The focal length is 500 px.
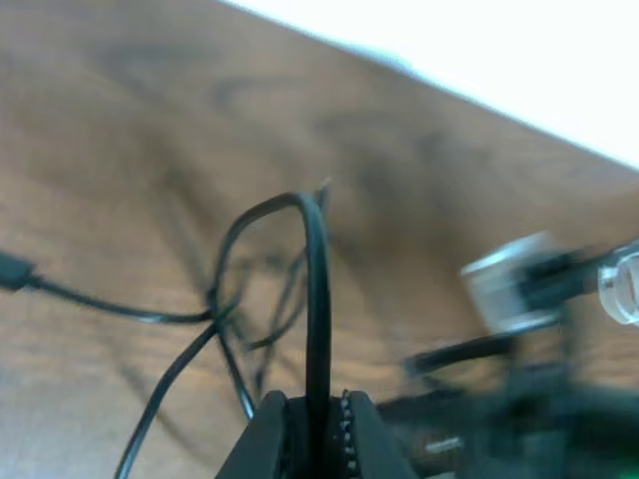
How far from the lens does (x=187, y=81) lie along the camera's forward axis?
0.43 metres

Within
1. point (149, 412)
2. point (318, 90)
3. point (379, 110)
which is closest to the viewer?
point (149, 412)

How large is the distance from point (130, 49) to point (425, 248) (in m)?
0.34

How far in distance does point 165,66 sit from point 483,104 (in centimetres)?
40.3

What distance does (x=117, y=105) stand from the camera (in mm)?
390

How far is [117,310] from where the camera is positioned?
0.36 m

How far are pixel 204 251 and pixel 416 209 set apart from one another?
9.47 inches

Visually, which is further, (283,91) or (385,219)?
(385,219)

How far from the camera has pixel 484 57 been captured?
21.52 inches

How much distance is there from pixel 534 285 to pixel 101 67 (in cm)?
35.3

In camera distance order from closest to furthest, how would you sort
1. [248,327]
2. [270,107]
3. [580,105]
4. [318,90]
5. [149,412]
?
[149,412] → [248,327] → [270,107] → [318,90] → [580,105]

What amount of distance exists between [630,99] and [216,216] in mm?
545

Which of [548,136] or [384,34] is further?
[548,136]

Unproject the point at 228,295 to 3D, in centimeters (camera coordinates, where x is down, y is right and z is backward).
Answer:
(4.6, -7.4, -40.5)

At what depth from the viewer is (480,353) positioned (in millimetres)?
306

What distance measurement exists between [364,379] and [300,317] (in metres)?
0.09

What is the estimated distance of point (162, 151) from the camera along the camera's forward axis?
40.1cm

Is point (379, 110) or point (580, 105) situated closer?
point (379, 110)

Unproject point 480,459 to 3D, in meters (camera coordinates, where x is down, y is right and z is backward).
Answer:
(0.097, 0.071, -0.216)

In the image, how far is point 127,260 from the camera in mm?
370

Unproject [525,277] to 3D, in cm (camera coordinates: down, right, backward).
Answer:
(1.8, 9.6, -23.0)

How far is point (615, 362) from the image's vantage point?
0.66 metres

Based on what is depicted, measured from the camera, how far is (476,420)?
0.22 meters
